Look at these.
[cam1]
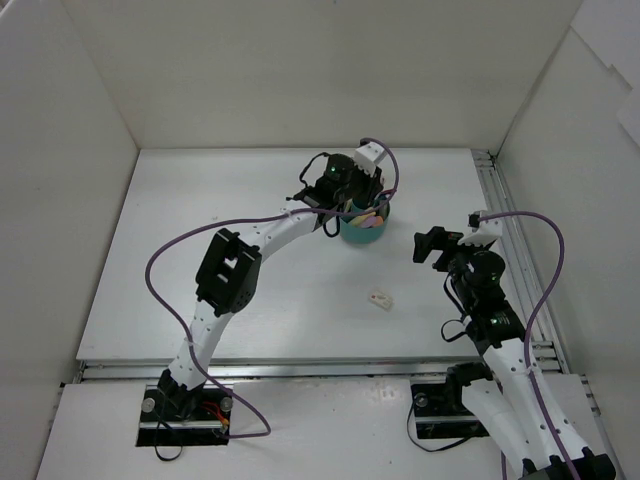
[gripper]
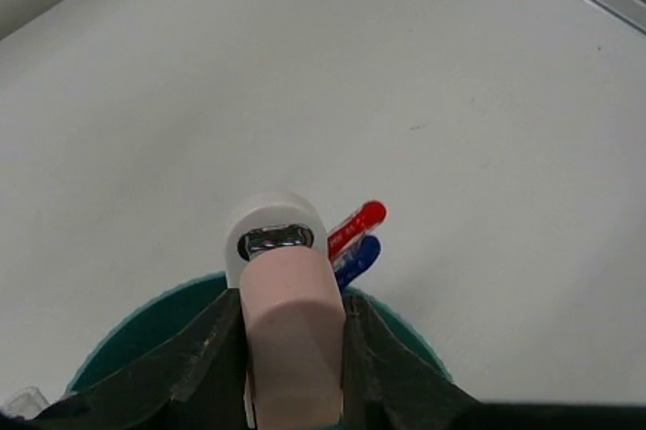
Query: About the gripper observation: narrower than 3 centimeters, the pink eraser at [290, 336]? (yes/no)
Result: yes
